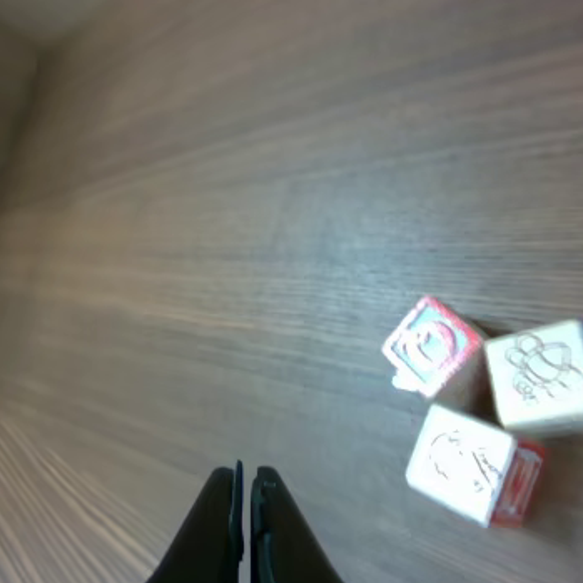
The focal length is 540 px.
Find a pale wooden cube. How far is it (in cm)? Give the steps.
Location: (557, 391)
Edges: (546, 326), (565, 433)
Apparent size = √((565 - 546)² + (433 - 326)²) = 109 px
True size ≈ 3.5 cm
Distance from the camera = focal length · true size / apparent size = 540 · 3.5 / 109 = 17.3 cm
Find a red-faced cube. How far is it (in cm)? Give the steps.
Location: (435, 346)
Edges: (398, 329), (479, 388)
Apparent size = √((479 - 398)² + (388 - 329)²) = 100 px
True size ≈ 3.7 cm
Distance from the camera = focal length · true size / apparent size = 540 · 3.7 / 100 = 20.0 cm
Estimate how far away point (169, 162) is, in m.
0.44
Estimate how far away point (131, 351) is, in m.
0.40
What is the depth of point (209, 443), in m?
0.31
